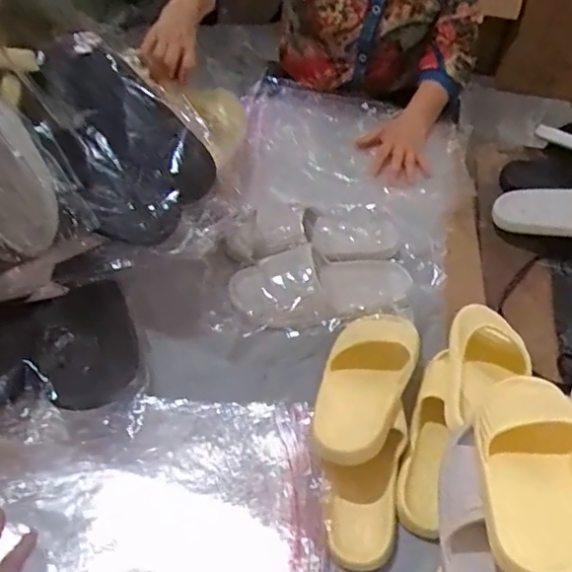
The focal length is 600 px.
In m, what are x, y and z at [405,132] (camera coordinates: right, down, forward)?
(0.229, -0.294, 1.146)

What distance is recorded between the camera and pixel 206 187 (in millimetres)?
820

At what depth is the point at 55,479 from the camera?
2.357ft

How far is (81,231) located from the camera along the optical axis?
74.7 cm

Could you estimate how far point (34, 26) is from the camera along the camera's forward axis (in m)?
0.85

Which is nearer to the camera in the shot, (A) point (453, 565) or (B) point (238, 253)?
(A) point (453, 565)

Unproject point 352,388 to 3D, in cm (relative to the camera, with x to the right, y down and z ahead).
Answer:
(8.4, 12.9, 75.4)

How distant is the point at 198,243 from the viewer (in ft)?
2.42

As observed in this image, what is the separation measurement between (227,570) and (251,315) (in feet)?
1.08

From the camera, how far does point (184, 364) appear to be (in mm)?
826

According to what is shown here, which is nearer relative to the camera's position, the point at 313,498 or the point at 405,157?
the point at 313,498

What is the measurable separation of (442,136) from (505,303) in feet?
1.22

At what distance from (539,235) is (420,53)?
21.15 inches

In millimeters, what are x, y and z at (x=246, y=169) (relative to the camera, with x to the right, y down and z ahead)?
(-72, -210, 1075)

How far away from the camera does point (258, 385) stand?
32.54 inches

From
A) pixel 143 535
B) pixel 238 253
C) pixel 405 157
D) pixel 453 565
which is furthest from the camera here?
pixel 405 157

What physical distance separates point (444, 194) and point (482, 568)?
63.7cm

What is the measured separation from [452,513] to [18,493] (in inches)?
19.60

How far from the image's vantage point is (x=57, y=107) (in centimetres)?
80.3

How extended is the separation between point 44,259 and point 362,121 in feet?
2.28

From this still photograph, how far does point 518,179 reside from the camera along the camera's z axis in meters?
1.11

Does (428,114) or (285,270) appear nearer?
(285,270)

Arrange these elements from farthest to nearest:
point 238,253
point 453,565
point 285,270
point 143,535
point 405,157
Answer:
1. point 405,157
2. point 238,253
3. point 285,270
4. point 143,535
5. point 453,565
